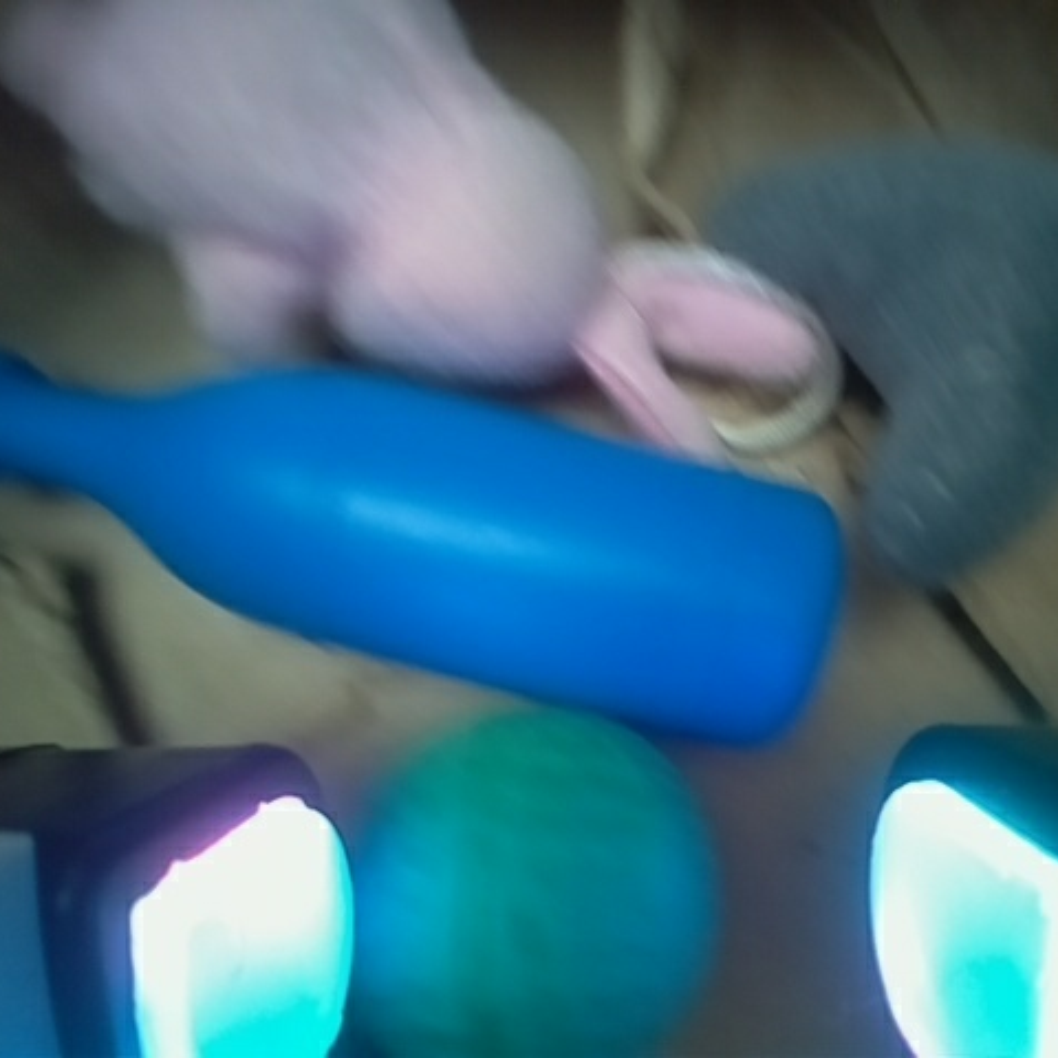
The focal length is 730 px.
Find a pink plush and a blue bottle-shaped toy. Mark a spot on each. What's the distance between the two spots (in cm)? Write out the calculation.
Pink plush: at (338, 175), depth ≈ 7.1 cm
Blue bottle-shaped toy: at (391, 519), depth ≈ 7.6 cm
Difference across the image ≈ 3.5 cm
Depth difference = 7.6 - 7.1 = 0.5 cm
Total distance = √(difference across the image² + depth difference²) = √(3.5² + 0.5²) = 3.5 cm
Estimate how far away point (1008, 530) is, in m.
0.072
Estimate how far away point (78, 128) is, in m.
0.069
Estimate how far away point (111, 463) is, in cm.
8.3
